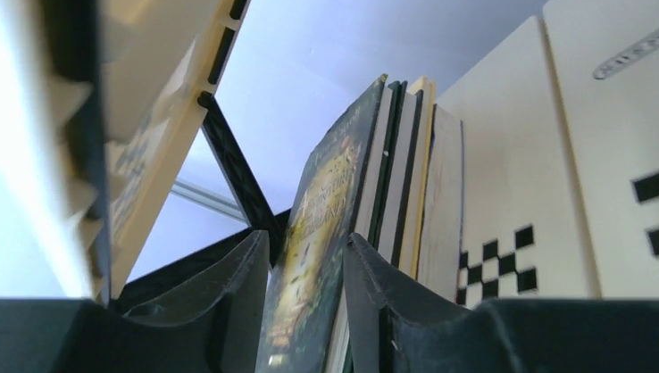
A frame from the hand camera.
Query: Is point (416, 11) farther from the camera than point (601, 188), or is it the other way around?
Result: Point (416, 11).
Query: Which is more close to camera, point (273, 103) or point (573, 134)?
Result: Point (573, 134).
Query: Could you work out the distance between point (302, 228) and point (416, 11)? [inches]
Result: 10.8 inches.
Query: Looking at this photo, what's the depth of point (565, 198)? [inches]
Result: 7.7 inches.
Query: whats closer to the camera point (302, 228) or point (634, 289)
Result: Point (634, 289).
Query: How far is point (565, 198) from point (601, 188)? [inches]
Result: 0.7 inches.
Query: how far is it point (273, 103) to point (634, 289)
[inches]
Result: 19.7 inches.
